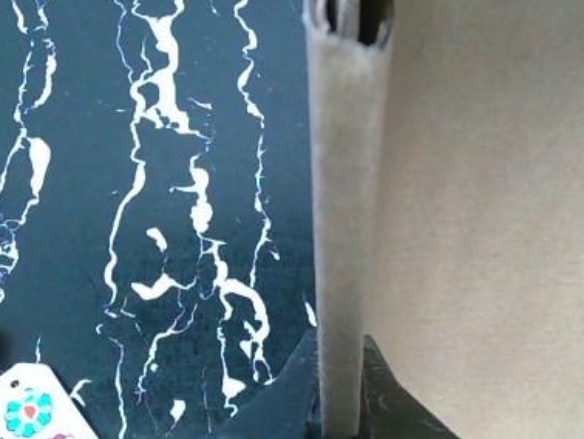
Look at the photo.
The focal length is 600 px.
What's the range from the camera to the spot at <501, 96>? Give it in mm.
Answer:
126 mm.
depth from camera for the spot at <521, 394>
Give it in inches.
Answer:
6.8 in.
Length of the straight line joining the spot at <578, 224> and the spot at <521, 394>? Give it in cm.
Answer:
6.2 cm.
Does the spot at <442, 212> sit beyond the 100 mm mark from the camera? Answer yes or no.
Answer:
Yes.
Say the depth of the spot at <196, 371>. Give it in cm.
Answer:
22.3 cm.
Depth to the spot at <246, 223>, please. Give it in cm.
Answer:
24.5 cm.
